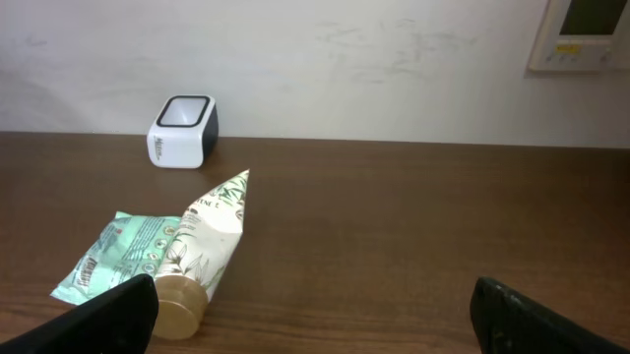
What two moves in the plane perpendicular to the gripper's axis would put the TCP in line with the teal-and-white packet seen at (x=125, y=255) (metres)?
left: 0.176 metres, then down: 0.121 metres

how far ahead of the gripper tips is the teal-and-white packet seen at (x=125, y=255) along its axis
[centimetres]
16.7 centimetres

